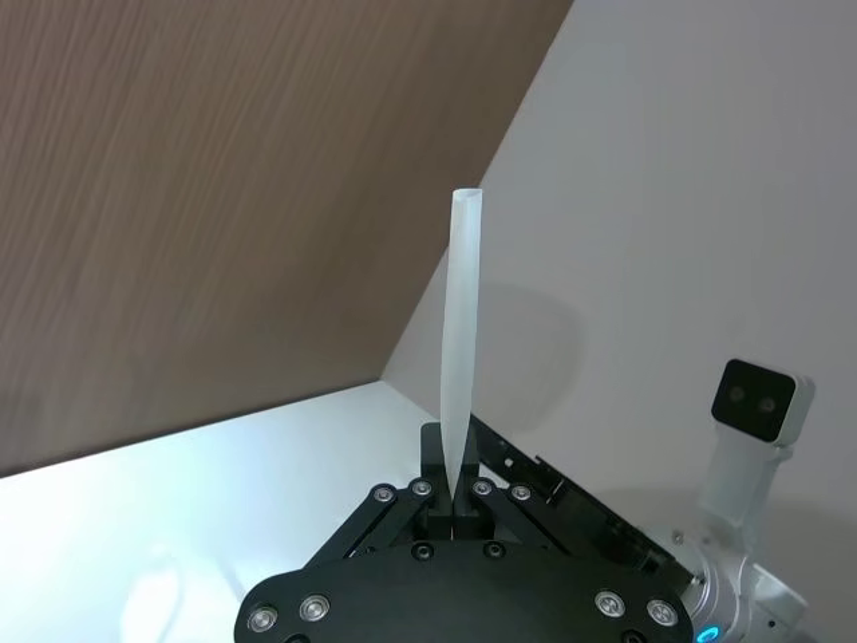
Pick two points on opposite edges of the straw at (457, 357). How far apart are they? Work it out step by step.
True span ≈ 9.5 cm
Opposite edges: (450, 494), (467, 189)
Span in the image = sqrt((467 - 450)^2 + (494 - 189)^2) = 305 px
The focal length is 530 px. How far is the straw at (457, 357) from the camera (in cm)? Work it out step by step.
Distance from the camera = focal length * true span / span in the image = 530 * 9.5 / 305 = 16.5 cm
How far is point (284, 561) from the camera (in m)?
0.440
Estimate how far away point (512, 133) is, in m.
0.760
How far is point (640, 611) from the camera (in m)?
0.124
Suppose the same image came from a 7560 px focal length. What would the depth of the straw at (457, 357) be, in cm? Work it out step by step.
Distance from the camera = focal length * true span / span in the image = 7560 * 9.5 / 305 = 235.5 cm
